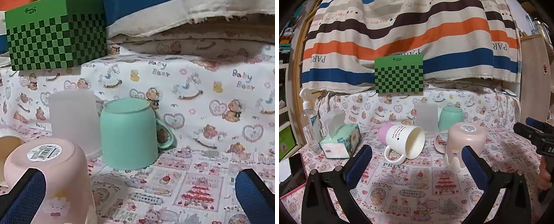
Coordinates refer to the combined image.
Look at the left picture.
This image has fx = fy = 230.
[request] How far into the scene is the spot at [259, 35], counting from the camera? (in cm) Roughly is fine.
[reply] 39 centimetres
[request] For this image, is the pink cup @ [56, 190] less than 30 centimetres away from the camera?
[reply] yep
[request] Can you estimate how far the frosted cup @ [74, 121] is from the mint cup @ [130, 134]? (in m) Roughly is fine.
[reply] 0.11 metres
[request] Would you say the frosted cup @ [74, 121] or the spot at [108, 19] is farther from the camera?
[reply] the spot at [108, 19]
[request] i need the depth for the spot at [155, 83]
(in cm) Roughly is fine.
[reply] 36 centimetres
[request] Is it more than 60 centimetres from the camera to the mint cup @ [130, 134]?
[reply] nope
